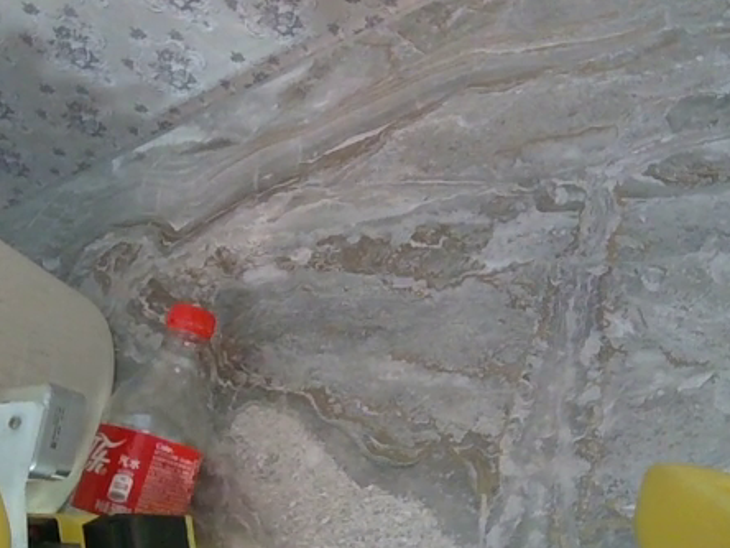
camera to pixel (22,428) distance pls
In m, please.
0.273
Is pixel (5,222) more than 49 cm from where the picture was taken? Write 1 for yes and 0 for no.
1
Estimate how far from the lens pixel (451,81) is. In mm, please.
439
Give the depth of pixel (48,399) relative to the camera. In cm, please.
28.5
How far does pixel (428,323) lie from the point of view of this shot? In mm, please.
358
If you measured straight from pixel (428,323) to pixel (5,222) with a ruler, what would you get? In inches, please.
20.8
